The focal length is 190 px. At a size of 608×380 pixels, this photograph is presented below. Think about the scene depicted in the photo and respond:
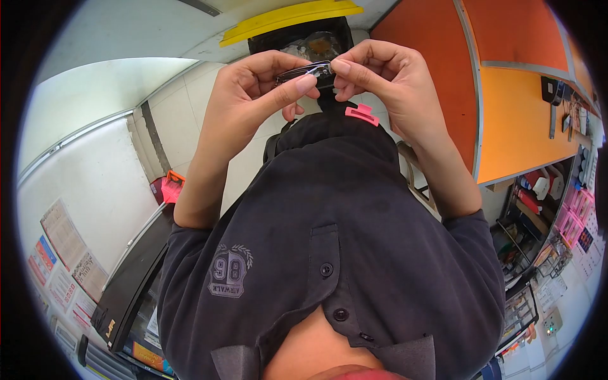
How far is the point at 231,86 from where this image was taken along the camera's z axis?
0.122m

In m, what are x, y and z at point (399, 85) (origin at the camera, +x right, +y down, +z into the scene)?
(0.066, -0.084, 0.127)

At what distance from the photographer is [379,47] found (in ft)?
0.395

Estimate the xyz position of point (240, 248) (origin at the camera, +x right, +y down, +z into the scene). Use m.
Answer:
(-0.074, 0.056, 0.176)

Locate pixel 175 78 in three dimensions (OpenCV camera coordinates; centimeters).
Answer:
(-103.0, -82.2, 96.0)

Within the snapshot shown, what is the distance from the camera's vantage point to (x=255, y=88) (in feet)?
0.488

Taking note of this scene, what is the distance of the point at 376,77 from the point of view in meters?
0.126

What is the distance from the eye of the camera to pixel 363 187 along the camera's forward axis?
20.6cm

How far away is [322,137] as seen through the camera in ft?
1.066

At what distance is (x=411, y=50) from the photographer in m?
0.115

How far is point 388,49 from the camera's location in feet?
0.392

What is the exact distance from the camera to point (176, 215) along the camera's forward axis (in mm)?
243

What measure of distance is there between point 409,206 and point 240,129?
0.567 feet
